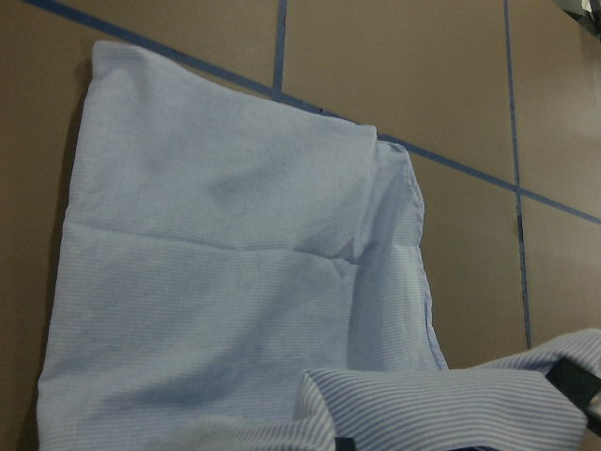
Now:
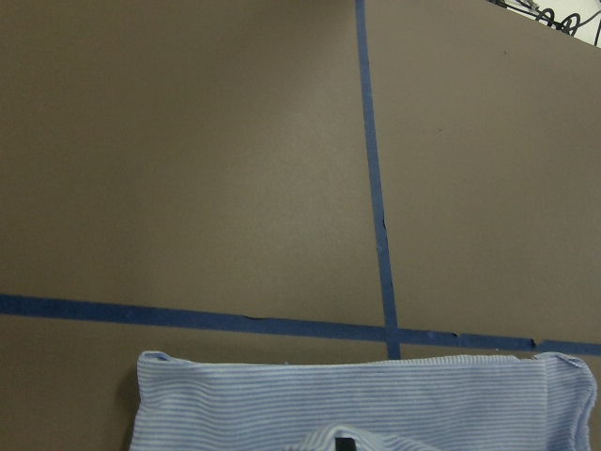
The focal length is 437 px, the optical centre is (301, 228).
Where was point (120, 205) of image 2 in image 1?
out of view
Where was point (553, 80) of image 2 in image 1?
out of view
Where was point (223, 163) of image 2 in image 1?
out of view
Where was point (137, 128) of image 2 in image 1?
out of view
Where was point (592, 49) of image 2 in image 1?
out of view
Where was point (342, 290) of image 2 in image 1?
[244, 55]
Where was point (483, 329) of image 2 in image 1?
[342, 112]
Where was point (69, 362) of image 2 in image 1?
[41, 37]
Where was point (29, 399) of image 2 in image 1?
[13, 52]
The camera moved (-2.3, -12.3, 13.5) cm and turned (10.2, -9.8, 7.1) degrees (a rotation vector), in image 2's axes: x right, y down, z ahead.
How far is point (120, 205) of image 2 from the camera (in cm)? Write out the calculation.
Same point in image 1: out of view, so can't triangulate
Estimated depth ≈ 26.0 cm
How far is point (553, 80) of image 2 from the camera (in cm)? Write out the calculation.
Same point in image 1: out of view, so can't triangulate
Estimated depth ≈ 50.2 cm
